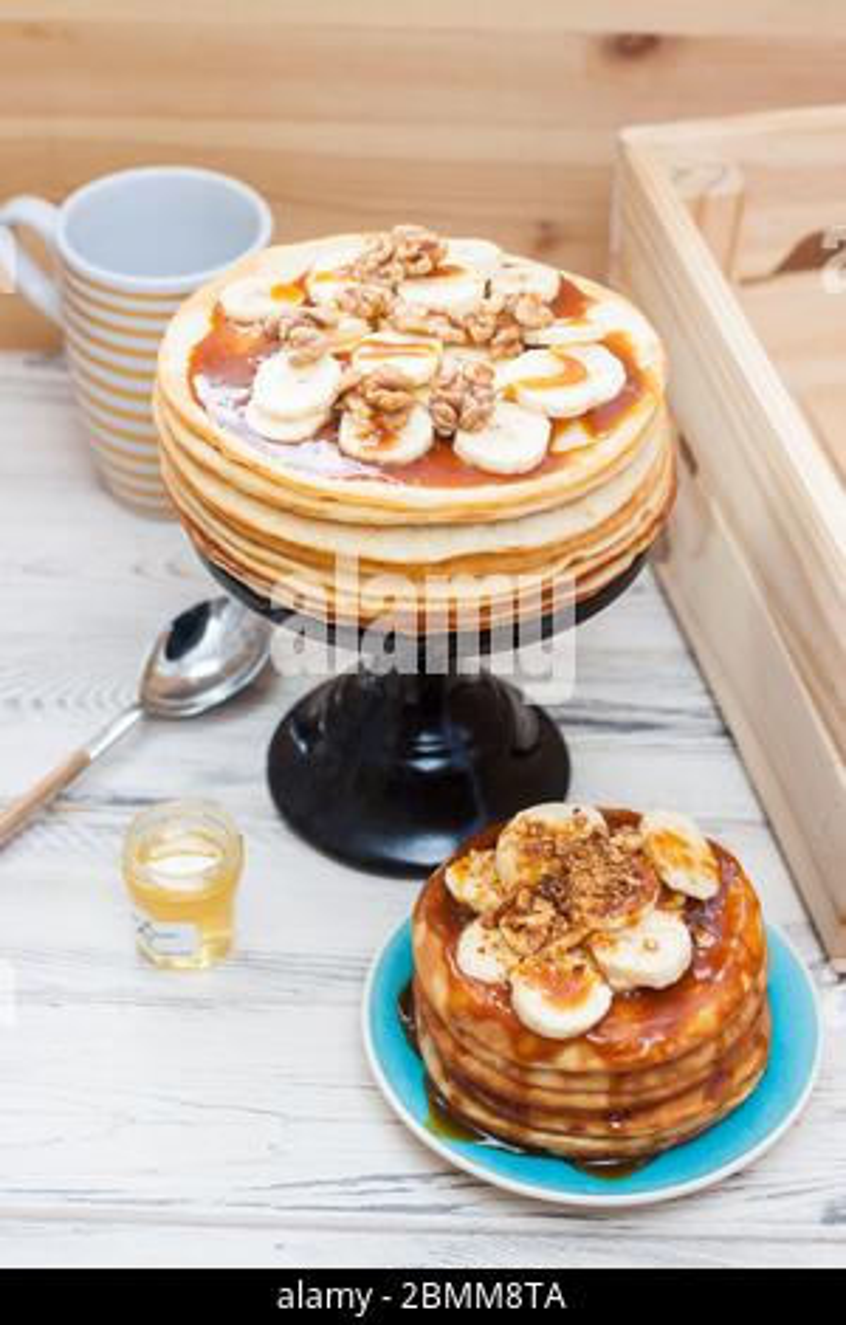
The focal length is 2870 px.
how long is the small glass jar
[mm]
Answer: 62 mm
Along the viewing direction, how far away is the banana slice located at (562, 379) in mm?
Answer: 1037 mm
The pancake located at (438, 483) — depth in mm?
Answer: 1004 mm
